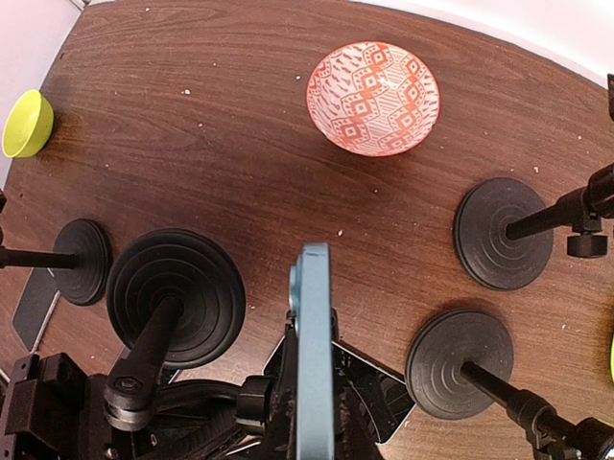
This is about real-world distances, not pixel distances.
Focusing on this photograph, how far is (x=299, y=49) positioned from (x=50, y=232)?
1.390 ft

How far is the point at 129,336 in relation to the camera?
205mm

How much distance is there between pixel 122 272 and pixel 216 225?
131 mm

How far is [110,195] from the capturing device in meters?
0.354

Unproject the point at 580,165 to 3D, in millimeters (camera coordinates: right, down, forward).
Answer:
(310, -72, 281)

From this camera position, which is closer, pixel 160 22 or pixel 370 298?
pixel 370 298

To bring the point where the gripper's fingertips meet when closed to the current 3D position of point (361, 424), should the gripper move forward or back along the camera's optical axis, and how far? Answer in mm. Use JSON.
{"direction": "back", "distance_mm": 22}

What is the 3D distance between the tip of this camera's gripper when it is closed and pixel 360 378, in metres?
0.217

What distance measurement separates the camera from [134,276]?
21.0 cm

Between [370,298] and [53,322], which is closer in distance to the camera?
[370,298]

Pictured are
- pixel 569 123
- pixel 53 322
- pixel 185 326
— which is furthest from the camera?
pixel 53 322

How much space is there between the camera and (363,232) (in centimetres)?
30.8

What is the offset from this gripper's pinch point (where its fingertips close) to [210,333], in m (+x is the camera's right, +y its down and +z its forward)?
(-0.076, 0.024, 0.133)

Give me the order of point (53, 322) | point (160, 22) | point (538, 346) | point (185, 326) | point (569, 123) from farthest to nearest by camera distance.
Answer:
point (160, 22) → point (53, 322) → point (569, 123) → point (538, 346) → point (185, 326)

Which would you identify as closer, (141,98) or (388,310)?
(388,310)

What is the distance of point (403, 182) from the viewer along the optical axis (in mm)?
308

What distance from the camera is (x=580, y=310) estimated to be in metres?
0.264

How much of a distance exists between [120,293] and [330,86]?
10.26 inches

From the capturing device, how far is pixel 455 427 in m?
0.270

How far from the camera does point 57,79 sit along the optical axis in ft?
1.337

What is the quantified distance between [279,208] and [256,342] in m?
0.137

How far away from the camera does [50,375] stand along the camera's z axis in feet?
0.324

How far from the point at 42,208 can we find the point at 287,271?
0.394m

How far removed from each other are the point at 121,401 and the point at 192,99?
0.342 metres

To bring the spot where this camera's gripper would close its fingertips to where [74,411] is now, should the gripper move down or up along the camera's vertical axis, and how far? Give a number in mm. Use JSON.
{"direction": "down", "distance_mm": 28}

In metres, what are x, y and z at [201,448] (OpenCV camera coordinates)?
(-0.046, 0.092, 0.109)

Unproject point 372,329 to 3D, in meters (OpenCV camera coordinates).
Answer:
(0.058, 0.097, 0.296)
